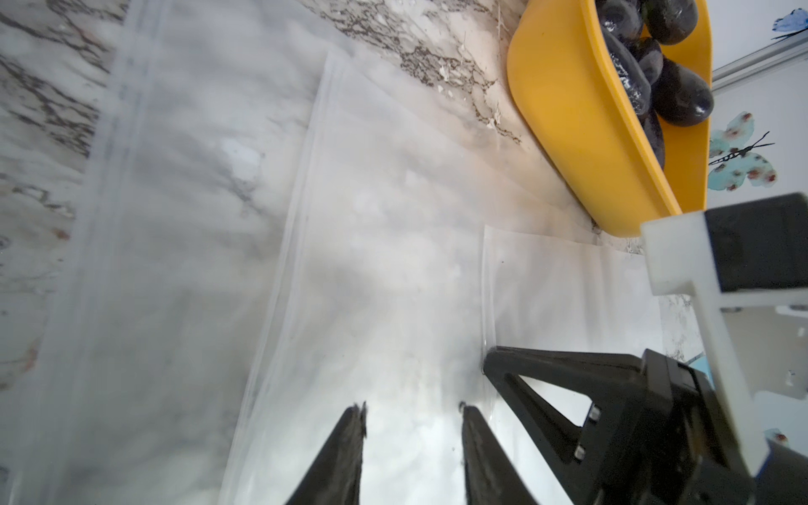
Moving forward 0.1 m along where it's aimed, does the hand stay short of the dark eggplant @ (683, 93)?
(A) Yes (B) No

(A)

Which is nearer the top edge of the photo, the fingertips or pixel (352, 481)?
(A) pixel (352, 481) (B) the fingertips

(B)

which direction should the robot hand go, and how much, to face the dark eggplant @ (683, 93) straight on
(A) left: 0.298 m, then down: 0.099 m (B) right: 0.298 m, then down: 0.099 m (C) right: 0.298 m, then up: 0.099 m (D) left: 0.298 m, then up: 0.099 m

(C)

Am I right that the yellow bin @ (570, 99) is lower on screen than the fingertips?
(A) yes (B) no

(B)

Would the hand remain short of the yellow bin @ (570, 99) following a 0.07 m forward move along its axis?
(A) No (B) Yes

(B)

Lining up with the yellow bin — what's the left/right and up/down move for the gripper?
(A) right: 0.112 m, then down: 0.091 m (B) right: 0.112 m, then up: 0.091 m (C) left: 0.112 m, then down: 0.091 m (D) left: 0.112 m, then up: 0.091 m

(B)

